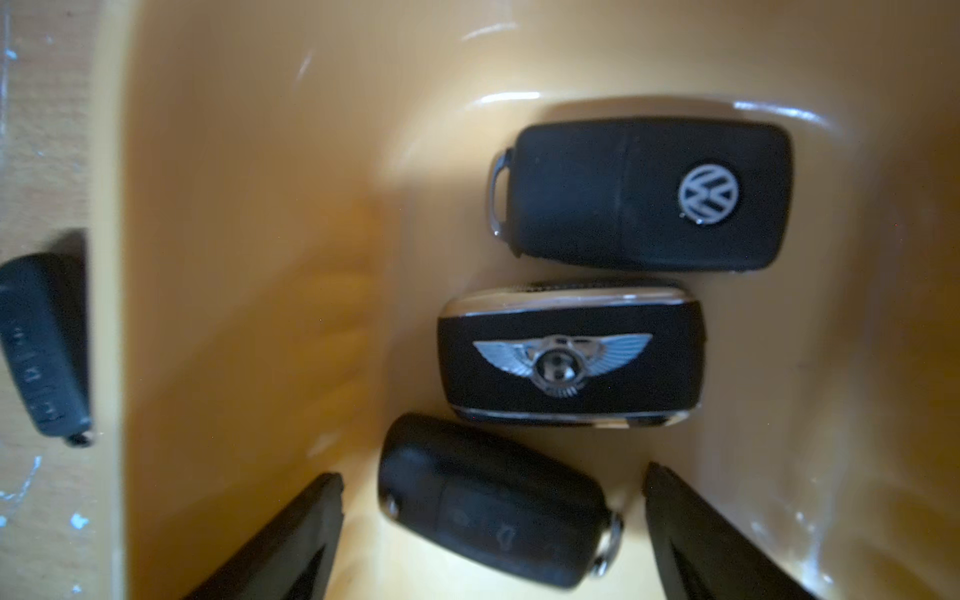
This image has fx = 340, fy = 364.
Which direction along each gripper axis, and how far, to get the fingertips on the car key? (Unit: millimeters) Just the number. Positive means right and down and forward.
(1, 1, -6)

